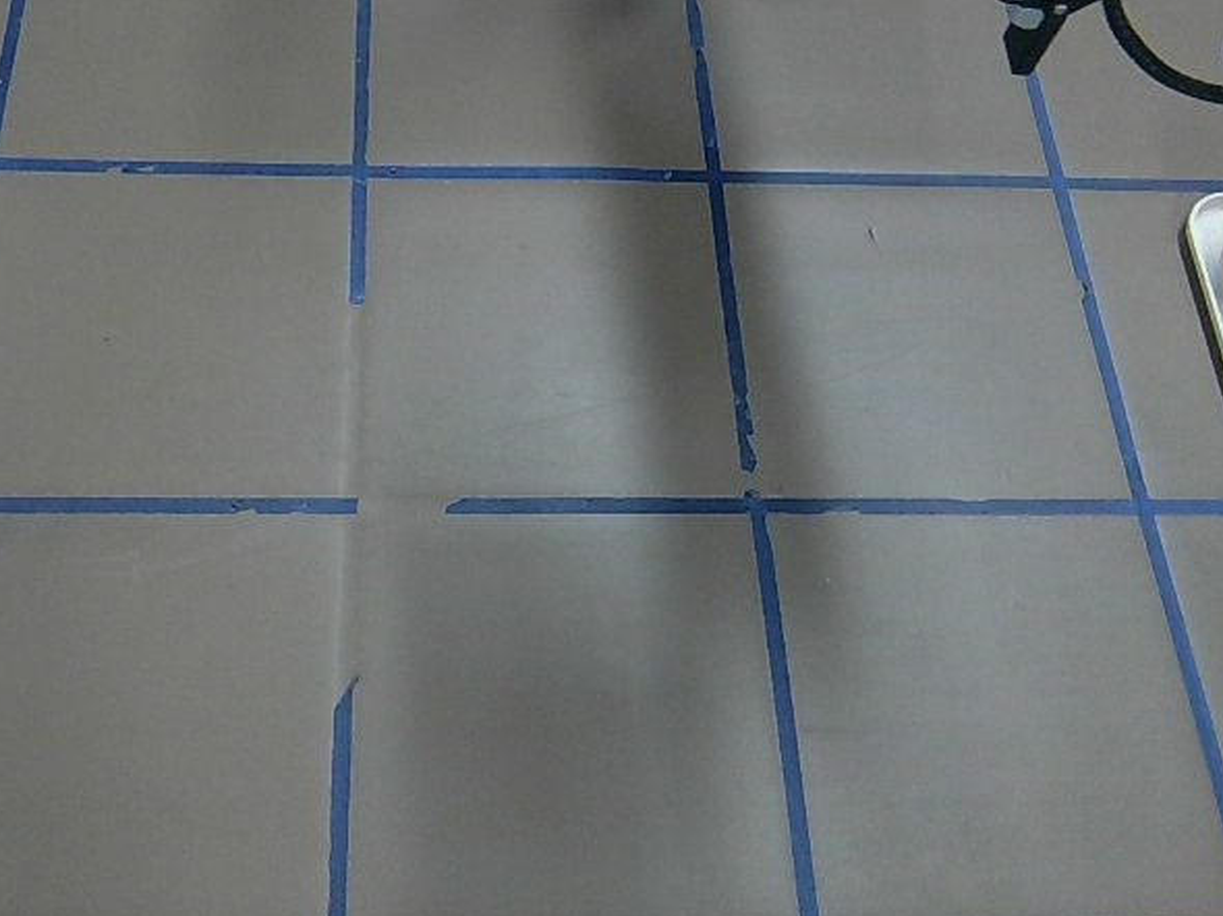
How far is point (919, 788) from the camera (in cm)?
78.9
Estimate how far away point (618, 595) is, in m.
0.83
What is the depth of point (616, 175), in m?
0.98
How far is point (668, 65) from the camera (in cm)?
103.1
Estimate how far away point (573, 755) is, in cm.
78.9
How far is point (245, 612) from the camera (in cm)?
81.8
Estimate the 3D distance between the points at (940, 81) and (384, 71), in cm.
39.8
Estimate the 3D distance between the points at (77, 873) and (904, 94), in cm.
73.3
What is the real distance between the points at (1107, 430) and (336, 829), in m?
0.53
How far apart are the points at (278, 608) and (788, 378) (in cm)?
34.4
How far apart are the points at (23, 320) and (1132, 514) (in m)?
0.69
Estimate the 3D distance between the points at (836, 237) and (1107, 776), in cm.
36.1
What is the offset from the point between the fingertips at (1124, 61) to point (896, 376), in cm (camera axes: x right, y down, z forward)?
0.8, 14.5, 33.5
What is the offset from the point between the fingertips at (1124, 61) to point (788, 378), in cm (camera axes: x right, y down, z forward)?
-6.1, 14.6, 33.2
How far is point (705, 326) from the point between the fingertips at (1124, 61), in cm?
38.5
